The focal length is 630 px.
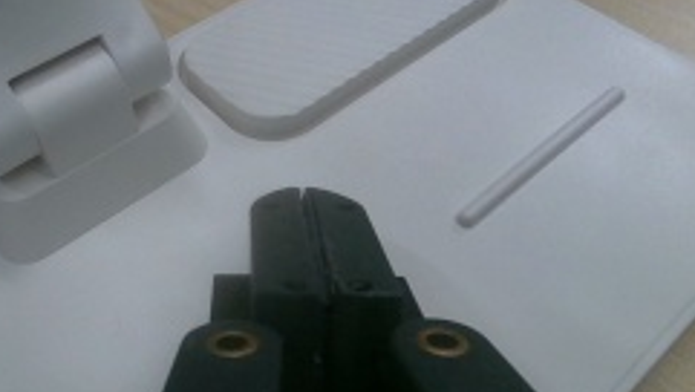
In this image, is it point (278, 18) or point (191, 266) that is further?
point (278, 18)

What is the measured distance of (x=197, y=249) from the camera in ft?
0.381

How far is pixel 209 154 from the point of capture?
13.0cm

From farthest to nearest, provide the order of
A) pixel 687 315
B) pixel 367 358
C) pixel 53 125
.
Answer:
pixel 687 315 → pixel 53 125 → pixel 367 358

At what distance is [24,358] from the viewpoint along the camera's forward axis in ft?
0.327

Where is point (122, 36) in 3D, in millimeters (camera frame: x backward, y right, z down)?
(-105, -39, -28)

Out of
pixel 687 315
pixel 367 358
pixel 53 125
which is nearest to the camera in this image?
pixel 367 358

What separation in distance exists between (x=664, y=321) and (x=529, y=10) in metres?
0.085

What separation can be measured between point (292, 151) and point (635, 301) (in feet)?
0.228

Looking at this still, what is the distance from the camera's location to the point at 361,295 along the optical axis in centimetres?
7.5

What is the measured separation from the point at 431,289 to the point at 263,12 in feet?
0.267

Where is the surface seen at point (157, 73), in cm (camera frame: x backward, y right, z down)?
(-11.1, -3.5, -2.3)

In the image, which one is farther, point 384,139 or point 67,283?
point 384,139

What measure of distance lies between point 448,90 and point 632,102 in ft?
0.134

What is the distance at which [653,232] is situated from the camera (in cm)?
13.1

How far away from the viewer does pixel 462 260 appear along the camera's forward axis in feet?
0.399

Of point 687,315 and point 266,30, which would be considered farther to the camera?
point 266,30

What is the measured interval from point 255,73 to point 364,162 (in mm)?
33

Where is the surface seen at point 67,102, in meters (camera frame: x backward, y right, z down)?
(-0.101, -0.048, -0.016)

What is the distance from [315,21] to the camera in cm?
15.4

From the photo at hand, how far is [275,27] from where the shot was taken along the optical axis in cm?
15.1

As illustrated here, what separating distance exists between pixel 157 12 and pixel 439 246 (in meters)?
0.120

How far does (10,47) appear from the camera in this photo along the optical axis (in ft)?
0.308
